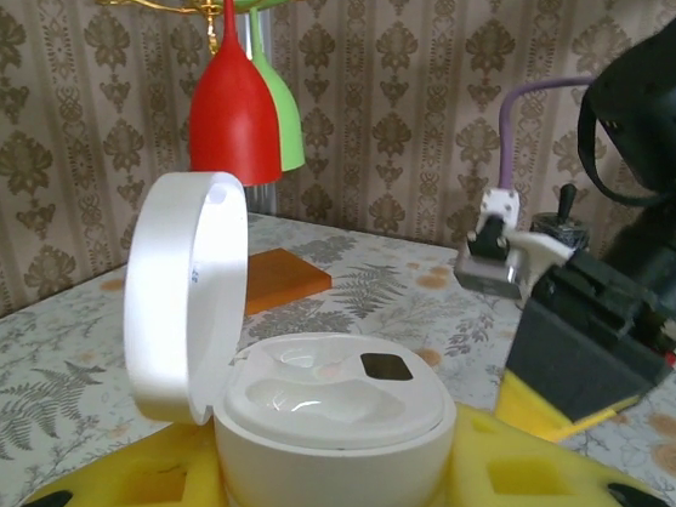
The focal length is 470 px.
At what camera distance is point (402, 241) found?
76.5cm

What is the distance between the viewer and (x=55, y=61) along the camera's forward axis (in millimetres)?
543

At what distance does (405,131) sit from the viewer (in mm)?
772

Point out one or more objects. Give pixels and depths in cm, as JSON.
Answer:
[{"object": "charging case", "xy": [331, 437], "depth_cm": 6.0}]

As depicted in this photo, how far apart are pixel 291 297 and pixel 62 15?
423mm

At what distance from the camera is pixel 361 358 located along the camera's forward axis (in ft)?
0.290

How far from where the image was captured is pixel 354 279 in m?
0.632

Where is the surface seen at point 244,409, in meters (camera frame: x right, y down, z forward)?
(-0.013, 0.022, 0.067)

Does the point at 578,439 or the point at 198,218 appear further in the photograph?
the point at 578,439

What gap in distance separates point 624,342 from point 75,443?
37.0 cm

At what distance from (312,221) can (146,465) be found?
0.853 m

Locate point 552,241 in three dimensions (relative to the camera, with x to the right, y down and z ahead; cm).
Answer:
(12.2, -0.6, 26.9)

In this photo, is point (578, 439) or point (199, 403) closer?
point (199, 403)

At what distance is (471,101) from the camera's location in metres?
0.711

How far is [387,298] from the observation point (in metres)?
0.581

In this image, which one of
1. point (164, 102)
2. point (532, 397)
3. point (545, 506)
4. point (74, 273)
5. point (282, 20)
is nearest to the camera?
point (545, 506)

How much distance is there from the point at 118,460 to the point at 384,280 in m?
0.570

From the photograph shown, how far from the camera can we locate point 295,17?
2.601 feet
